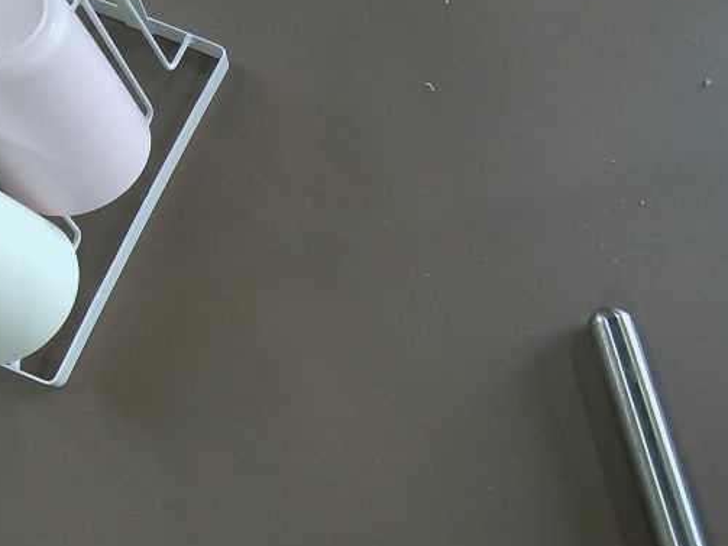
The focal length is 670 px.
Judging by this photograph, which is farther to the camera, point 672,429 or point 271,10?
point 271,10

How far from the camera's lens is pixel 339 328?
1.271ft

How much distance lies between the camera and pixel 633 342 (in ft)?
1.23

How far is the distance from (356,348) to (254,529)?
114 millimetres

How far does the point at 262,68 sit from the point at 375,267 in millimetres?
149

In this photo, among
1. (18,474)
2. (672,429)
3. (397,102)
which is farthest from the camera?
(397,102)

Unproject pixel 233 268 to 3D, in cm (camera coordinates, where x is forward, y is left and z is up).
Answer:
(39.4, 7.7, 0.3)

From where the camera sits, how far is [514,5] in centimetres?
45.5

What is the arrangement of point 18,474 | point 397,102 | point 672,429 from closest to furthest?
1. point 18,474
2. point 672,429
3. point 397,102

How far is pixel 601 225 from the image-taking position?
0.41 meters

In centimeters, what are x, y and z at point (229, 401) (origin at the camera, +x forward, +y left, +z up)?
(37.2, 7.6, -7.2)

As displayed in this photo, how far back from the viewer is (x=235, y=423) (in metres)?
0.37

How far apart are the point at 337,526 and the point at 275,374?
0.293 ft

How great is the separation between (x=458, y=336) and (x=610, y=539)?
134 mm

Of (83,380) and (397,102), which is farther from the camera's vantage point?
(397,102)

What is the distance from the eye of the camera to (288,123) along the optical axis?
16.65 inches

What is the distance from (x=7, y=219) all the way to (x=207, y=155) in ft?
0.56

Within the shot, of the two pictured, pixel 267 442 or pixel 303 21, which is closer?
pixel 267 442

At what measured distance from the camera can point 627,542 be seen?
0.36 meters

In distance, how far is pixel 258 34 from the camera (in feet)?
1.44

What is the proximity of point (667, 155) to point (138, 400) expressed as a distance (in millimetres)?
350

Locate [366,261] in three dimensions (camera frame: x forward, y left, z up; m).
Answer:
(0.400, -0.002, 0.007)

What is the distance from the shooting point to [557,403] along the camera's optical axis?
15.01 inches
